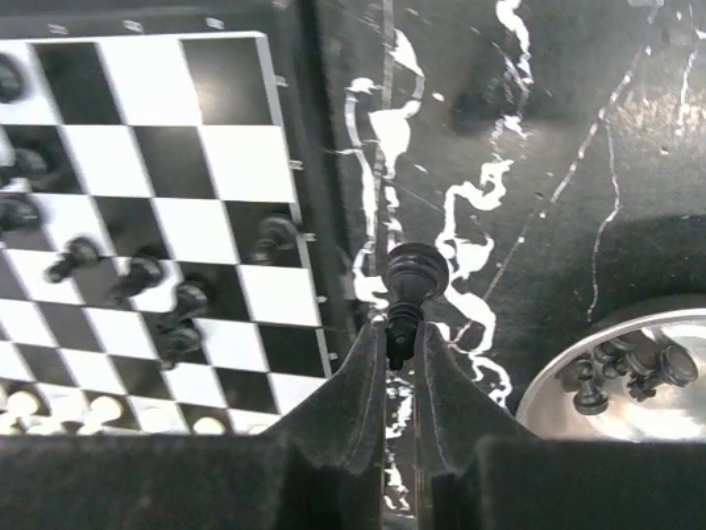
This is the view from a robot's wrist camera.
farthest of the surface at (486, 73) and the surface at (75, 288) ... the surface at (75, 288)
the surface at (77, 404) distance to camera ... 35.4 centimetres
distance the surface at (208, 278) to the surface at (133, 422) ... 13.8 centimetres
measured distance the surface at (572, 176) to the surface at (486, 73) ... 4.9 centimetres
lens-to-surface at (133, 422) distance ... 35.0 centimetres
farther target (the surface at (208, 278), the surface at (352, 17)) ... the surface at (208, 278)
